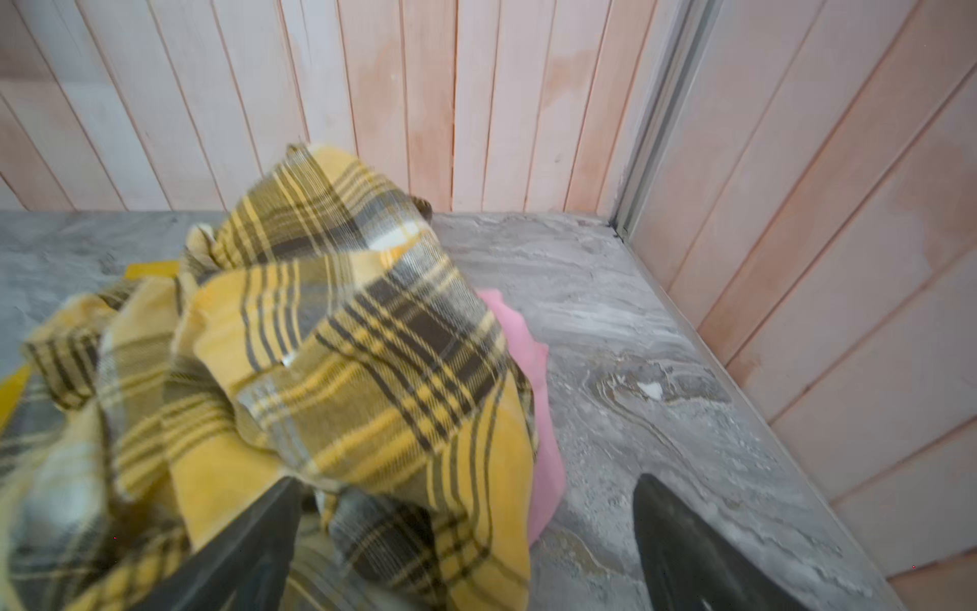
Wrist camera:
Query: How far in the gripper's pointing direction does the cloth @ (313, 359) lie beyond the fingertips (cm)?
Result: 6.0 cm or so.
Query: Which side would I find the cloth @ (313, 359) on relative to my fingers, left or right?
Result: Left for the cloth @ (313, 359).
